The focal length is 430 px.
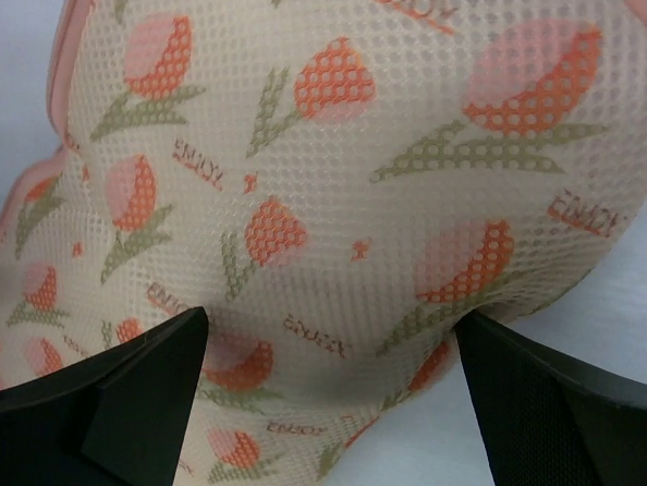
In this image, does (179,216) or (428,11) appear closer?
(428,11)

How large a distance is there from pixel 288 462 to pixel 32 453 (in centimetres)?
12.4

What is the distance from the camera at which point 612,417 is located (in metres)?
0.063

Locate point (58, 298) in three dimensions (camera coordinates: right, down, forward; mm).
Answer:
(-115, 24, 186)

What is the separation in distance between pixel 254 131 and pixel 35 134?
0.703ft

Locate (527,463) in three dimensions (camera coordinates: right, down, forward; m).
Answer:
(0.045, 0.048, 0.091)

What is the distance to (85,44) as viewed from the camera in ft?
0.476

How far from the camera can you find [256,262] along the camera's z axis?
0.435ft

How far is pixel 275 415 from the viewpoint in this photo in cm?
15.6

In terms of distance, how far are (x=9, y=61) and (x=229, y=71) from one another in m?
0.221

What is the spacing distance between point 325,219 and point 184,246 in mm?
53

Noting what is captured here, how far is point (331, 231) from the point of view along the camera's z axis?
0.395 ft

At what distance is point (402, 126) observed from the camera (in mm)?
107

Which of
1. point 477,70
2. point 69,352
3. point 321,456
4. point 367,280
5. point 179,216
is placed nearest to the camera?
point 477,70

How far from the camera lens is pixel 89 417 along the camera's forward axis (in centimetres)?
7.8

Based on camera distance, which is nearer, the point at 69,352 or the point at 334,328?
the point at 334,328

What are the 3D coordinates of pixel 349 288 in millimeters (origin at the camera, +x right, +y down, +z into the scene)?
(7, 13, 123)

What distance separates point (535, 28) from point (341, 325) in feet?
0.297

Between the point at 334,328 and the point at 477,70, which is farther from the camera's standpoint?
the point at 334,328

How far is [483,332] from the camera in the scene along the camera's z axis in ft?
0.391

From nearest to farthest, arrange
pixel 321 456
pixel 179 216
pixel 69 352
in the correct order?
pixel 179 216 < pixel 321 456 < pixel 69 352

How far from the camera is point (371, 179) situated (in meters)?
0.113

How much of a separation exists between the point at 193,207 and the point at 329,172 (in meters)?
0.050
